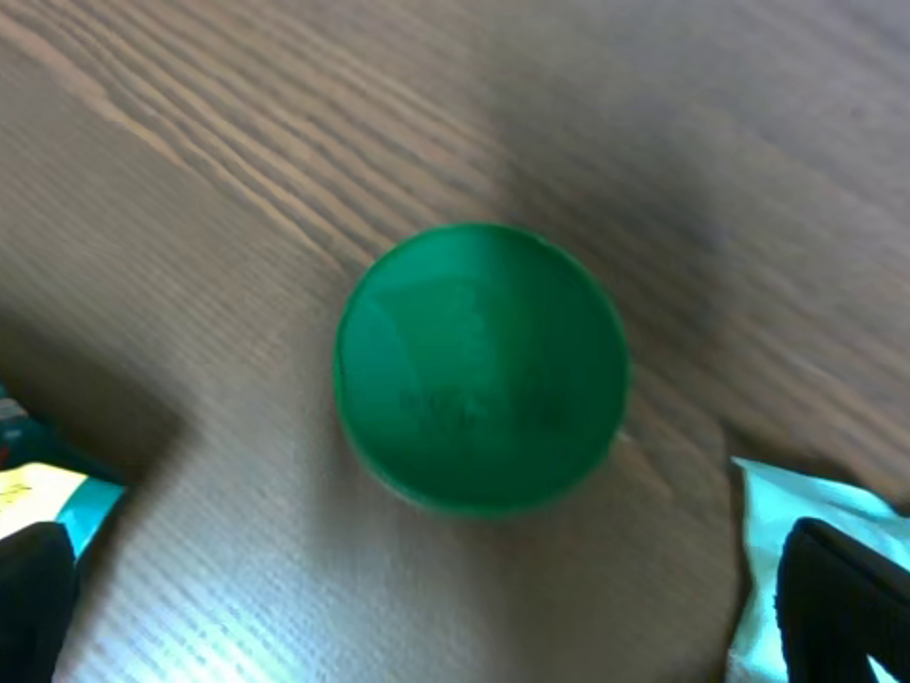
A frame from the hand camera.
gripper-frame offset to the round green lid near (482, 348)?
Right 1.0 inches, up 0.4 inches, forward 2.0 inches
